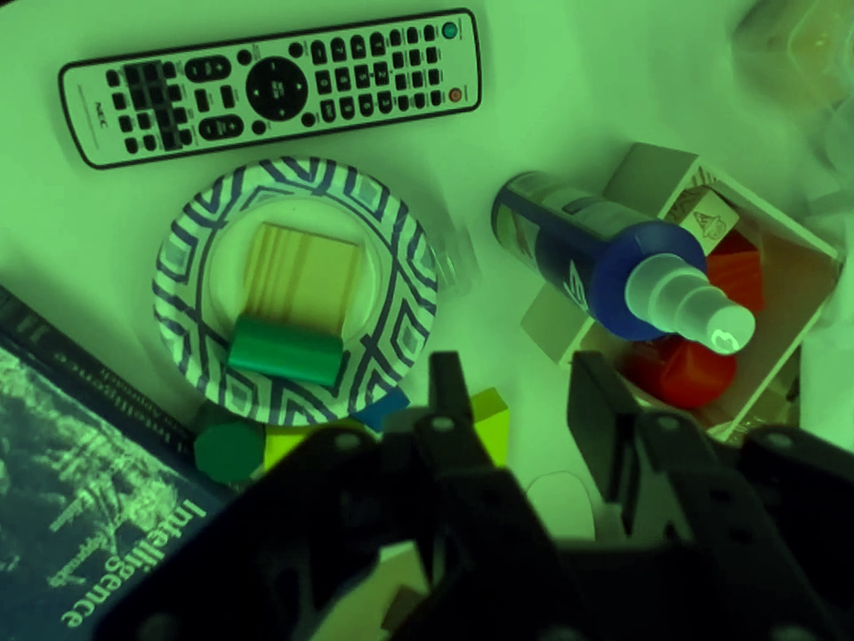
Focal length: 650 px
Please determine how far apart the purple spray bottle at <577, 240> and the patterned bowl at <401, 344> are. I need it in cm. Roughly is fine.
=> Roughly 13 cm.
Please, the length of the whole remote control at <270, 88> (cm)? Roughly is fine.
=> Roughly 21 cm.
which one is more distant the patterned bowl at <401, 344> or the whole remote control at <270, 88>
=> The patterned bowl.
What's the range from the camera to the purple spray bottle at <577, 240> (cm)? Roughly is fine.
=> Roughly 28 cm.
